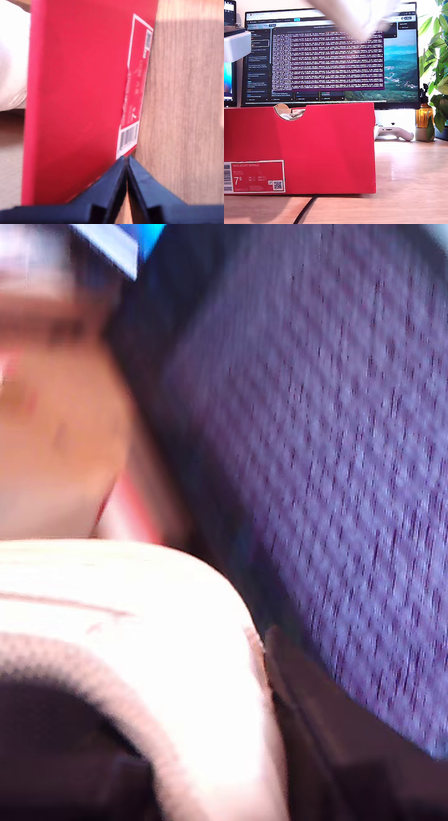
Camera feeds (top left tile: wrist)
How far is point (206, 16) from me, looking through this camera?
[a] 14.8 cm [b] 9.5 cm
a
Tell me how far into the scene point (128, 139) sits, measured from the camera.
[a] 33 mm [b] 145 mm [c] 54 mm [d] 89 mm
b
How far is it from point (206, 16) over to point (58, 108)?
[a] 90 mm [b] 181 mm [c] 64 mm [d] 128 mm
d
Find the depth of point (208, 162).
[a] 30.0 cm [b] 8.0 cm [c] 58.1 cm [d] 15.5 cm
d
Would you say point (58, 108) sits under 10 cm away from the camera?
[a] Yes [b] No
a
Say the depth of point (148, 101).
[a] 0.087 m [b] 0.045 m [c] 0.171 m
c
